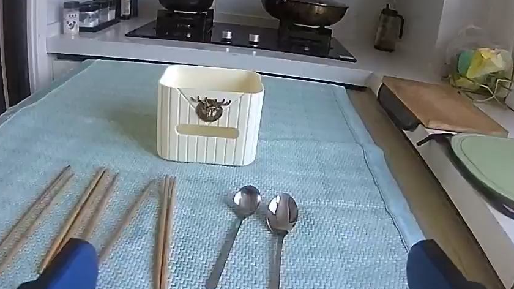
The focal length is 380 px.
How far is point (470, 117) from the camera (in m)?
0.730
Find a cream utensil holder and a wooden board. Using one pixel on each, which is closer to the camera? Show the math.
Cream utensil holder: at (210, 110), depth ≈ 56.4 cm
Wooden board: at (441, 107), depth ≈ 77.0 cm
Comparison: 56.4 < 77.0
Closer to the camera: cream utensil holder
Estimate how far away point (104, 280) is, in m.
0.349
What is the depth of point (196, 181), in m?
0.554
